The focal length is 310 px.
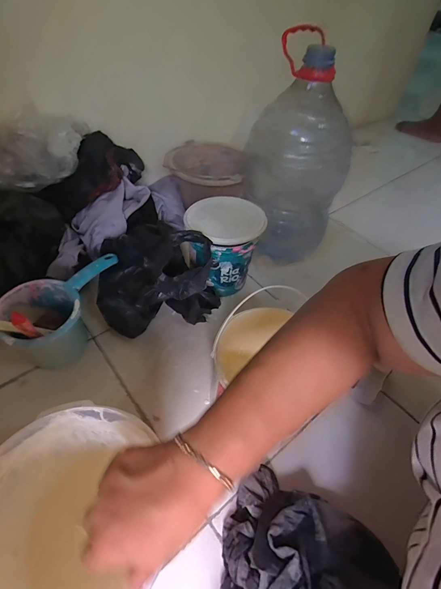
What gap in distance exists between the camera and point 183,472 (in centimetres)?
23.6

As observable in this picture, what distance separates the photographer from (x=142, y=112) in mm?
1205

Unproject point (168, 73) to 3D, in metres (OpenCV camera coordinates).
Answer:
(-0.176, -0.751, 1.055)

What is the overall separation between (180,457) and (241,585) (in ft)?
0.899

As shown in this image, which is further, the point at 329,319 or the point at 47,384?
the point at 47,384

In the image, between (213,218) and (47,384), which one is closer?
(47,384)

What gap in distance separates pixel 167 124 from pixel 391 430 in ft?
4.051

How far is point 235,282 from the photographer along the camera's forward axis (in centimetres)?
70.4

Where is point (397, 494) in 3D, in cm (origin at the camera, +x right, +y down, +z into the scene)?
(28.5, 32.1, 49.7)

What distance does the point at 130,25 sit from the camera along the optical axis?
102.0cm

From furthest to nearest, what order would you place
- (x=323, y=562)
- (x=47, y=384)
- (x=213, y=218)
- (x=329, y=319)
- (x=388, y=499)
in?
(x=213, y=218) > (x=47, y=384) > (x=388, y=499) > (x=323, y=562) > (x=329, y=319)

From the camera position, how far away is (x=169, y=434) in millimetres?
526

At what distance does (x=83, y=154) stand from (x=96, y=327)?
385 millimetres

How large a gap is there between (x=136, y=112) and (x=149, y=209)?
0.659 meters

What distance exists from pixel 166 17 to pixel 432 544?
1.310m

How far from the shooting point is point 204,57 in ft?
3.272

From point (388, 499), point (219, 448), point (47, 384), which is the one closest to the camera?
point (219, 448)

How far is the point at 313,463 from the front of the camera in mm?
515

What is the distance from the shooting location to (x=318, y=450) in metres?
0.526

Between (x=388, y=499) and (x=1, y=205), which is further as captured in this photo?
(x=1, y=205)

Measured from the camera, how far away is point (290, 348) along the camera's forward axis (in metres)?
0.266

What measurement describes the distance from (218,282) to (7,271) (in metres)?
0.413

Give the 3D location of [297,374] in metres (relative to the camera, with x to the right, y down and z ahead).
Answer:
(0.064, 0.066, 0.259)
